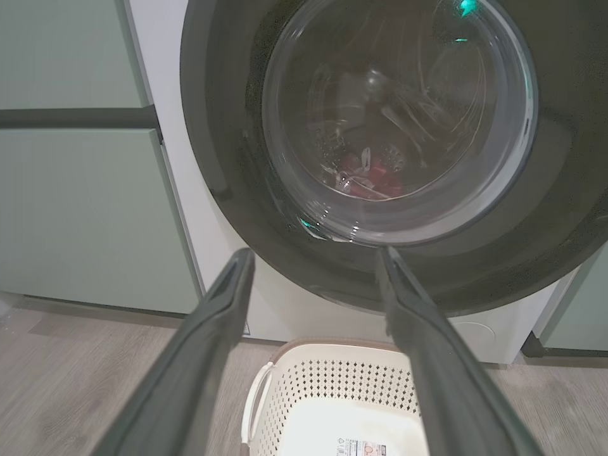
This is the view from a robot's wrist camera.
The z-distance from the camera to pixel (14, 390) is 66 cm.
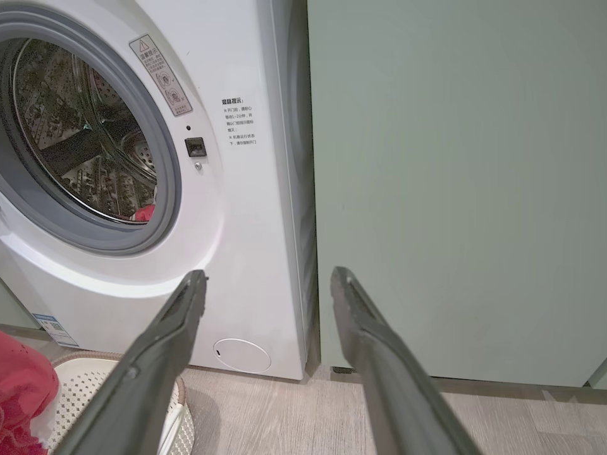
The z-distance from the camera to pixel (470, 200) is 35 cm.
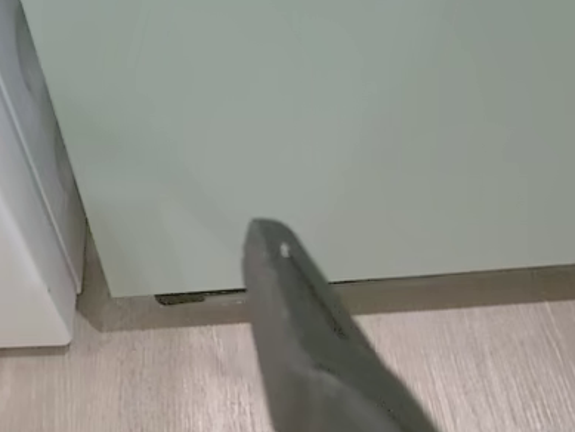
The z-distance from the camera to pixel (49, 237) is 40 cm.
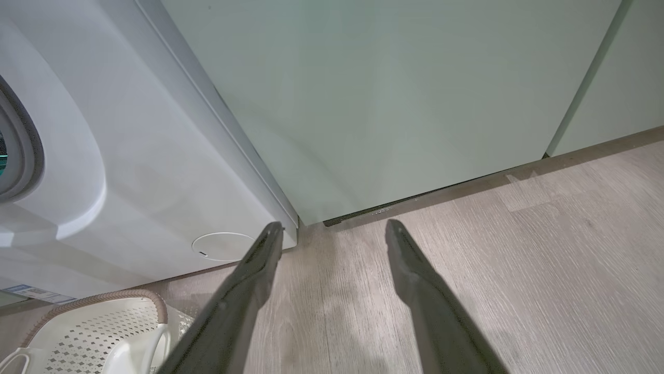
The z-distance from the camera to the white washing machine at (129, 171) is 28 cm.
